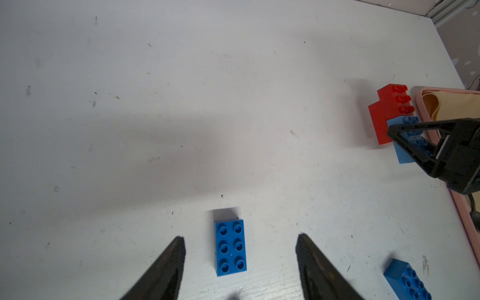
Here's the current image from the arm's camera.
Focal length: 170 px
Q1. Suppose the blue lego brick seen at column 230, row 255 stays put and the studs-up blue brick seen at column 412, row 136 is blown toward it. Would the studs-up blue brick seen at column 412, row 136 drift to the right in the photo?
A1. No.

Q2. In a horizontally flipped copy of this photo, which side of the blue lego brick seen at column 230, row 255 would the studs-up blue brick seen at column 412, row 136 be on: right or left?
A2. Left.

